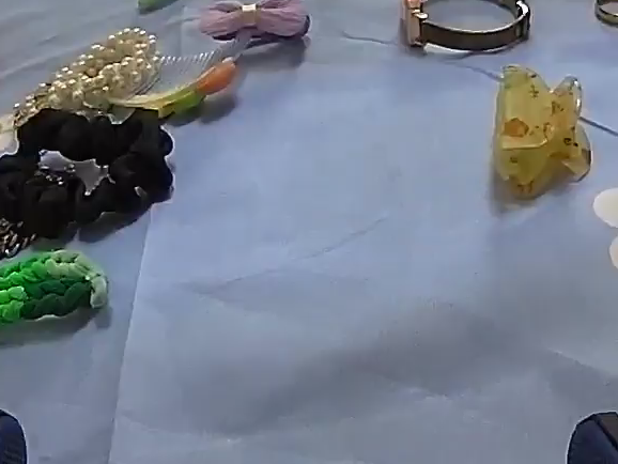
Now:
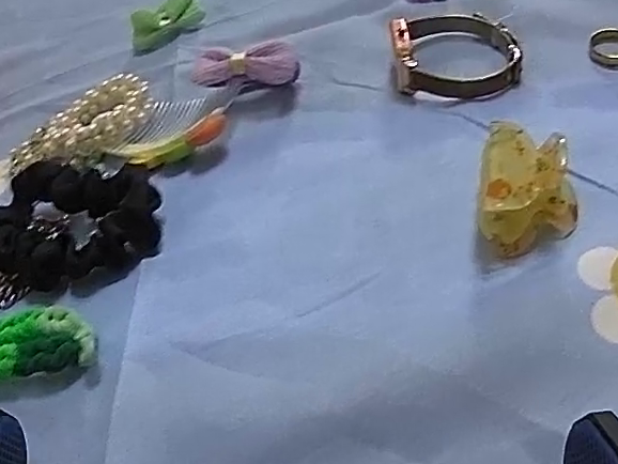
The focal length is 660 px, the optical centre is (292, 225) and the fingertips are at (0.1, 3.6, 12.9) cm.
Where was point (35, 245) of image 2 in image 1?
[42, 191]
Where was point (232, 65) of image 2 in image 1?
[243, 16]
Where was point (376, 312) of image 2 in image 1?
[391, 251]
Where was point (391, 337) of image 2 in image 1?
[407, 275]
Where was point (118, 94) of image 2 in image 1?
[124, 47]
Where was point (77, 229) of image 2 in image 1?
[86, 174]
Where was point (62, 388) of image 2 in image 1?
[71, 332]
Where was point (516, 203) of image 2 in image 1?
[533, 142]
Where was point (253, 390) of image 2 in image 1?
[267, 329]
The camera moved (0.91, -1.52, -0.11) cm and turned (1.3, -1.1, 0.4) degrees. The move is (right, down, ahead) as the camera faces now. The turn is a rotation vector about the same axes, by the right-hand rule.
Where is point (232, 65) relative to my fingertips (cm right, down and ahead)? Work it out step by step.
In image 1: (243, 16)
Lens distortion: too large to triangulate
Depth by eye ≈ 29.2 cm
Right of the camera ≈ -2.7 cm
Down from the camera ≈ -7.3 cm
From the fingertips = (right, down, depth) - fingertips = (-2.7, -7.3, 29.2) - (0.1, 3.6, 12.9) = (-2.8, -10.9, 16.3) cm
Between the fingers? no
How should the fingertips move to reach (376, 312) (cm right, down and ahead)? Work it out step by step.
In image 1: (391, 251)
Lens distortion: small
Without the rotation = (391, 251) rotated by (-1.3, 1.1, -0.4) degrees = (404, 265)
Parallax in y = 265 - 312 = -47 px
Pixels from centre = 265 - 225 = 40 px
Depth = (focal length × move down - pixels from centre × move ahead) / parallax = (660 × (-1.52) - 40 × (-0.11)) / (-47) = (-1003.2 - (-4.4)) / (-47) = -998.8 / (-47) = 21.3 cm
Right of the camera = (x - centre x) × depth / focal length = (376 - 292) × 21.3 / 660 = 2.7 cm
Down from the camera = (y - centre y) × depth / focal length = (312 - 225) × 21.3 / 660 = 2.8 cm
From the fingertips = (right, down, depth) - fingertips = (2.7, 2.8, 21.3) - (0.1, 3.6, 12.9) = (2.6, -0.8, 8.4) cm
Between the fingers? no
